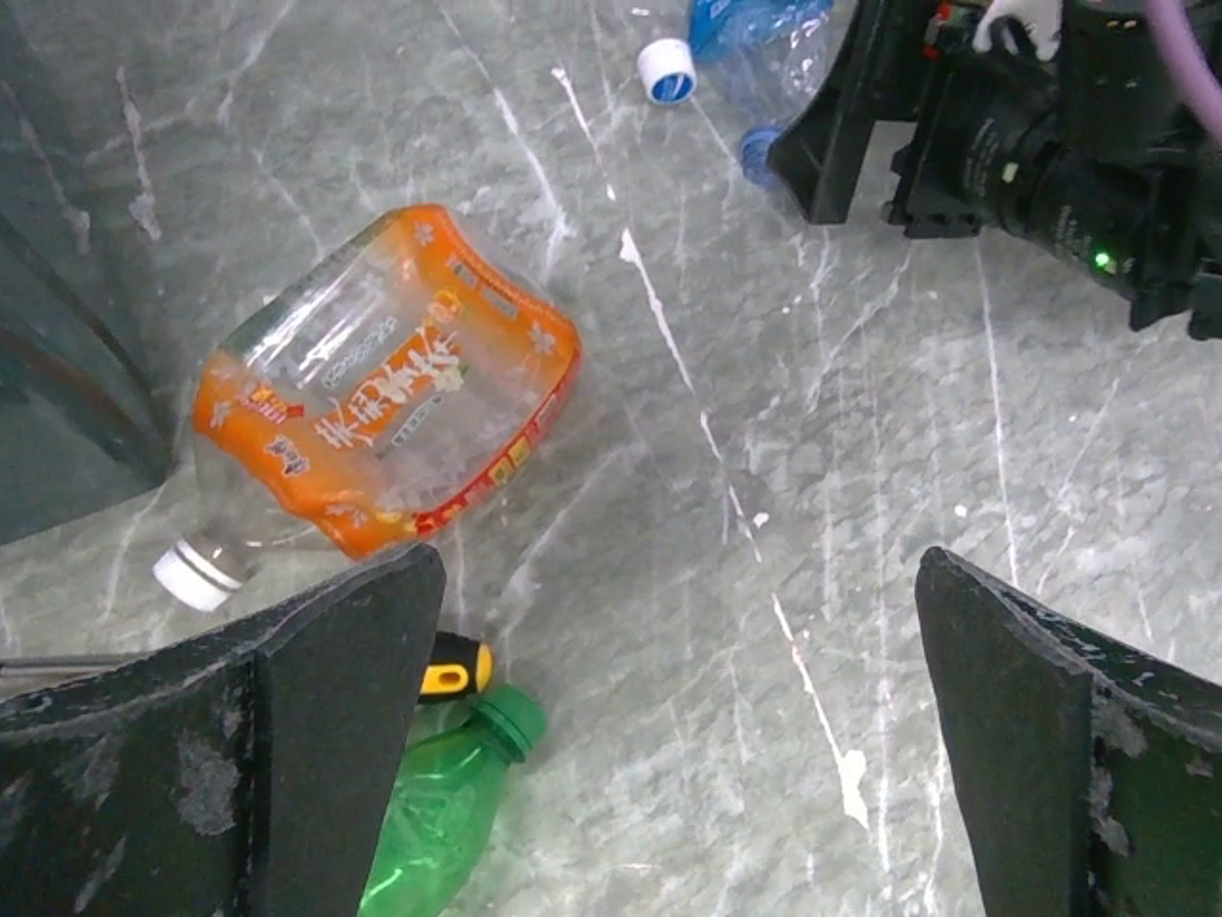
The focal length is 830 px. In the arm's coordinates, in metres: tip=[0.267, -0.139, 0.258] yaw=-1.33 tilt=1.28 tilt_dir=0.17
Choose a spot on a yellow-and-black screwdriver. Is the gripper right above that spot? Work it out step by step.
Yellow-and-black screwdriver: at (461, 658)
Going straight down, the gripper lands at: (572, 698)
Gap right in the picture: about -0.049 m
Gap up in the picture: about 0.012 m
Picture right, in the arm's axes = (cos(yaw), sin(yaw)) = (cos(-1.33), sin(-1.33)) = (0.238, -0.971)
Picture up, in the arm's axes = (-sin(yaw), cos(yaw)) = (0.971, 0.238)
Move = gap right * picture right + gap up * picture up = -0.049 * (0.238, -0.971) + 0.012 * (0.971, 0.238) = (0.000, 0.050) m
Target = tip + move = (0.267, -0.139) + (0.000, 0.050) = (0.267, -0.089) m
Length of the move = sqrt(0.000^2 + 0.050^2) = 0.050 m
Lined up (within 0.02 m)? 0.050 >= 0.02, so no
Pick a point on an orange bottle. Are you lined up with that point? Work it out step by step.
Orange bottle: at (382, 390)
Going straight down, the gripper lands at: (572, 698)
Gap right in the picture: about -0.092 m
Gap up in the picture: about 0.118 m
Picture right, in the arm's axes = (cos(yaw), sin(yaw)) = (cos(-1.33), sin(-1.33)) = (0.238, -0.971)
Picture up, in the arm's axes = (-sin(yaw), cos(yaw)) = (0.971, 0.238)
Move = gap right * picture right + gap up * picture up = -0.092 * (0.238, -0.971) + 0.118 * (0.971, 0.238) = (0.093, 0.117) m
Target = tip + move = (0.267, -0.139) + (0.093, 0.117) = (0.360, -0.022) m
Length of the move = sqrt(0.093^2 + 0.117^2) = 0.149 m
Lined up (within 0.02 m)? 0.149 >= 0.02, so no
